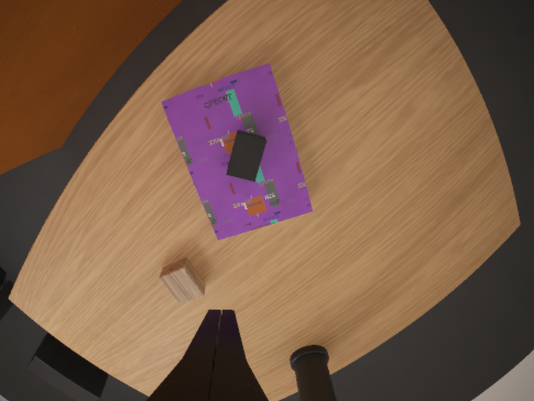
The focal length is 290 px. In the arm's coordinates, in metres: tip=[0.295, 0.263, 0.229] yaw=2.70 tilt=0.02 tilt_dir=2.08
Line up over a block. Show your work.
Block: pixel (246, 155)
Spot straight below the gripper: (233, 164)
Offset right in the picture ≈ 0.015 m
Offset up in the picture ≈ 0.012 m
Picture right, in the arm's axes = (cos(yaw), sin(yaw)) = (cos(2.70), sin(2.70)) = (-0.904, 0.427)
Picture up, in the arm's axes = (-sin(yaw), cos(yaw)) = (-0.427, -0.904)
Move = offset right * picture right + offset up * picture up = 0.015 * (-0.904, 0.427) + 0.012 * (-0.427, -0.904) = (-0.019, -0.004) m
Target = tip + move = (0.295, 0.263) + (-0.019, -0.004) = (0.276, 0.259) m
Distance to move = sqrt((-0.019)^2 + (-0.004)^2) = 0.019 m
Lined up before the move (within 0.02 m)? 0.019 < 0.02, so yes
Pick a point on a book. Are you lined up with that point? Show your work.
Book: pixel (211, 142)
Spot straight below the gripper: (233, 164)
Offset right in the picture ≈ -0.030 m
Offset up in the picture ≈ 0.023 m
Picture right, in the arm's axes = (cos(yaw), sin(yaw)) = (cos(2.70), sin(2.70)) = (-0.904, 0.427)
Picture up, in the arm's axes = (-sin(yaw), cos(yaw)) = (-0.427, -0.904)
Move = offset right * picture right + offset up * picture up = -0.030 * (-0.904, 0.427) + 0.023 * (-0.427, -0.904) = (0.017, -0.034) m
Target = tip + move = (0.295, 0.263) + (0.017, -0.034) = (0.312, 0.229) m
Distance to move = sqrt(0.017^2 + (-0.034)^2) = 0.038 m
Lined up (within 0.02 m)? 0.038 >= 0.02, so no
